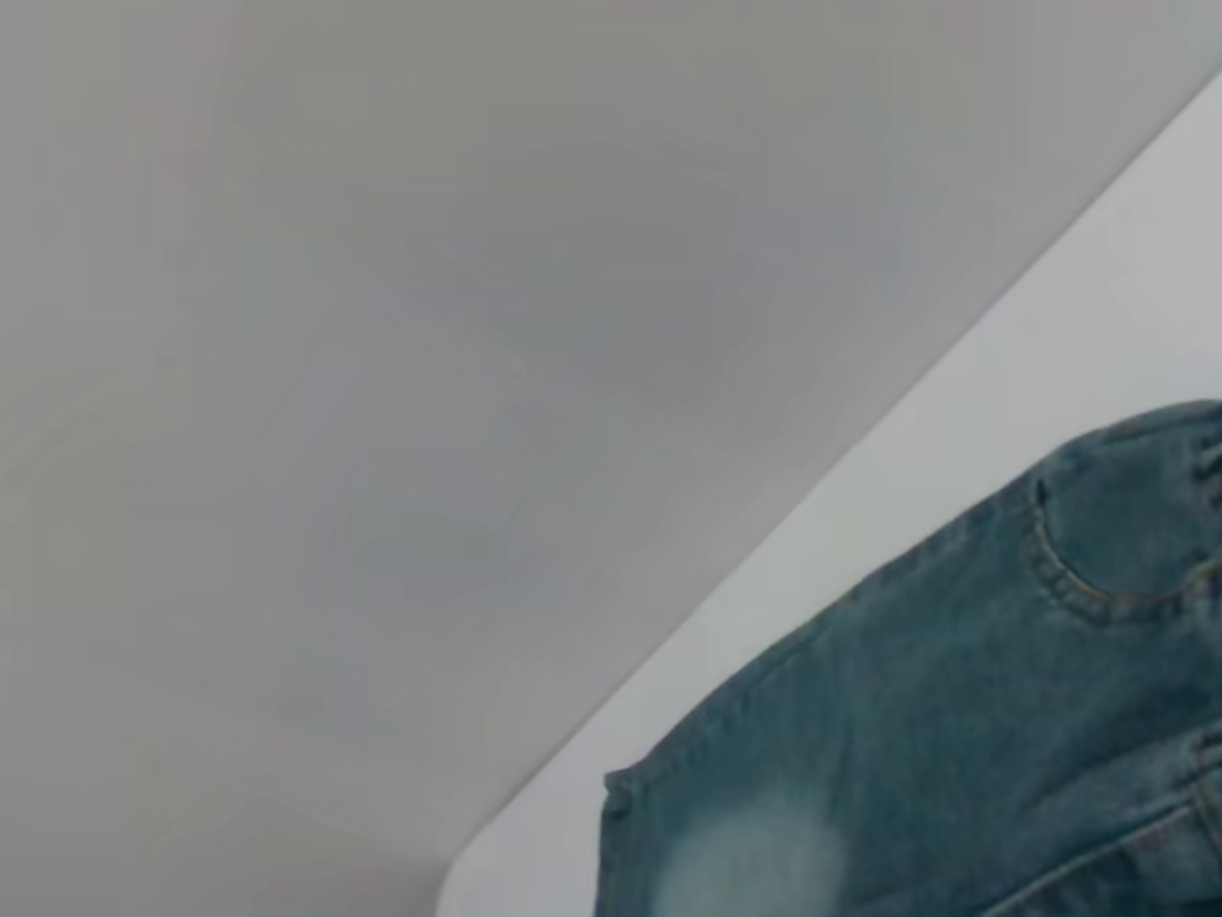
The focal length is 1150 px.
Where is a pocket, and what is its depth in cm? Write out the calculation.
Location: (1127, 505)
Endpoints: (1123, 424), (1130, 619)
Size in the image = √((1130 - 1123)² + (619 - 424)²) = 195 px
Real size ≈ 6.2 cm
Distance from the camera = focal length × real size / size in the image = 1150 × 6.2 / 195 = 36.6 cm
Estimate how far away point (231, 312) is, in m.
0.552
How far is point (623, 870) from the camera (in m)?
0.638
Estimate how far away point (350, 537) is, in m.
0.675
